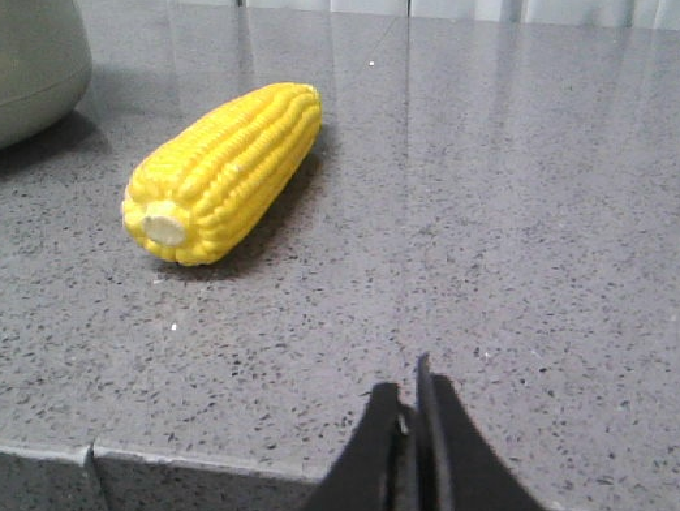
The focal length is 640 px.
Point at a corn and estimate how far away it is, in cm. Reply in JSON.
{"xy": [222, 171], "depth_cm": 26.1}
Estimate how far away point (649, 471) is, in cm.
18.8
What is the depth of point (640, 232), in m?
0.309
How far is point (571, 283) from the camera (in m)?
0.270
